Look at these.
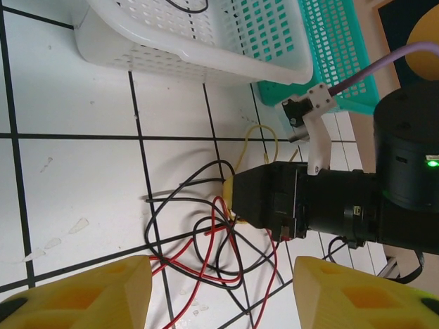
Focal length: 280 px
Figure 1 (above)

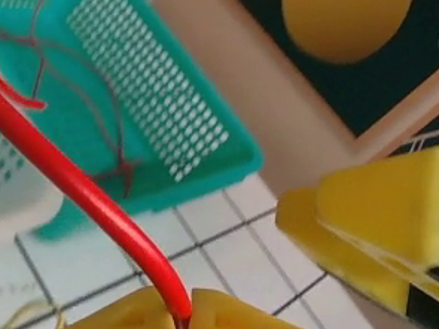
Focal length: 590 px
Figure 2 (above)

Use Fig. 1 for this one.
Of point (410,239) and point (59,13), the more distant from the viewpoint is point (59,13).
